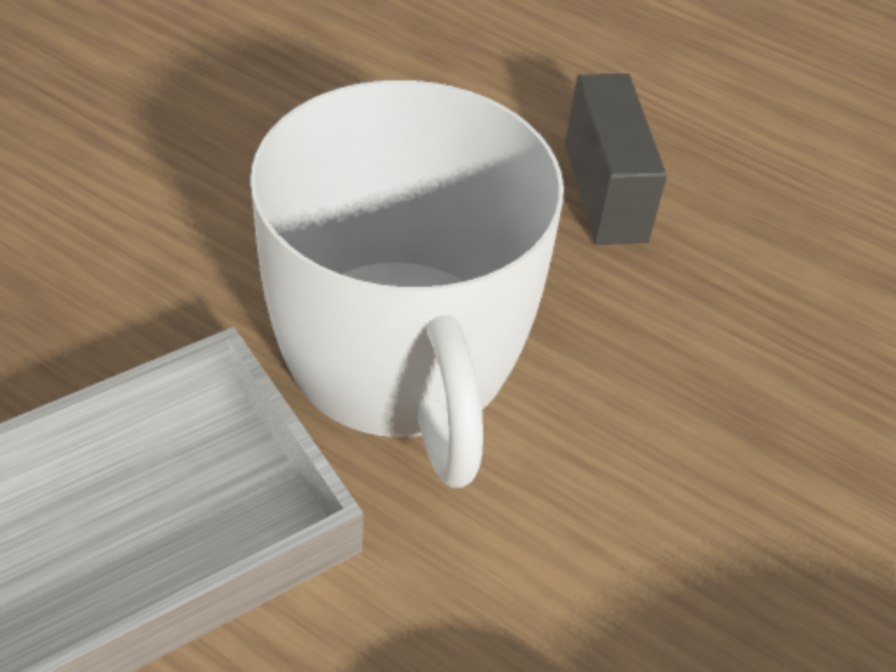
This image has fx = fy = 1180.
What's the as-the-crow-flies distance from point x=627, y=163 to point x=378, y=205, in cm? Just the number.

9.6

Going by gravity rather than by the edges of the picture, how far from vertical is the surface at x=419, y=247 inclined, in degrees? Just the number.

13

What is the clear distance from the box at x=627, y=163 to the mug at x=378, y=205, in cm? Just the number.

4.8

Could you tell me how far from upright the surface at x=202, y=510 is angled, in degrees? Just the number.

90

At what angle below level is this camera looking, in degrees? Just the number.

49

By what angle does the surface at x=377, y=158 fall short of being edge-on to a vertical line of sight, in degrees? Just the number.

3

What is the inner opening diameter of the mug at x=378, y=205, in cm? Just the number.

9.5

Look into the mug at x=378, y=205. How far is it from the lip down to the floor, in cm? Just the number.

8.0

